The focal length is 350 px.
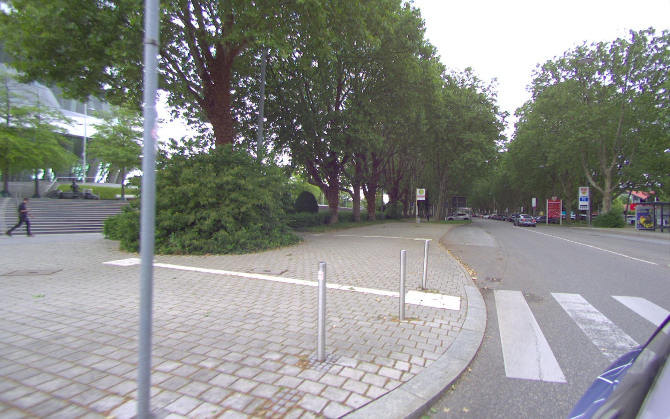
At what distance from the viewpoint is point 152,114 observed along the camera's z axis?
220cm

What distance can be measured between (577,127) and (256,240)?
46327 mm

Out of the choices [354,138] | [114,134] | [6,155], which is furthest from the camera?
[114,134]

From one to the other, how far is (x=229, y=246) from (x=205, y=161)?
3695mm

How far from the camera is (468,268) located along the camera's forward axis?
361 inches

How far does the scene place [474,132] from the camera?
141 feet

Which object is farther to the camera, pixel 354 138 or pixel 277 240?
pixel 354 138

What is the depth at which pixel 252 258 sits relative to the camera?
372 inches

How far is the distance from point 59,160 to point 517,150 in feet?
231

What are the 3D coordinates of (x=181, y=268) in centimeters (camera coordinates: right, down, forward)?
(-338, 137, 786)

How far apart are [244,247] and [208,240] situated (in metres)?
1.30

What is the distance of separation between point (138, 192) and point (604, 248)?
18486mm

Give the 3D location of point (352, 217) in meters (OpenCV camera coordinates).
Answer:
(2.18, 1.08, 34.33)

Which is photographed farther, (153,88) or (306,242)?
(306,242)

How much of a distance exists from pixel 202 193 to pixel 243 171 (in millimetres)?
1813

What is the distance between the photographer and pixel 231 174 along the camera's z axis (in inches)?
444

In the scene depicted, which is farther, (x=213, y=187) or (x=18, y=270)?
(x=213, y=187)

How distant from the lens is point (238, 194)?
1125 cm

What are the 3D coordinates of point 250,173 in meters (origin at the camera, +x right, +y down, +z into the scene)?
(-2.94, -1.14, 12.81)

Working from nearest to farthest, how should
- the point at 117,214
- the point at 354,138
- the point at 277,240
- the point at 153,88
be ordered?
the point at 153,88 < the point at 277,240 < the point at 117,214 < the point at 354,138

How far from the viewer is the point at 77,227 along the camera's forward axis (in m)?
20.2

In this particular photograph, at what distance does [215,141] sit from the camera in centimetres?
1464

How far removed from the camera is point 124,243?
10197mm
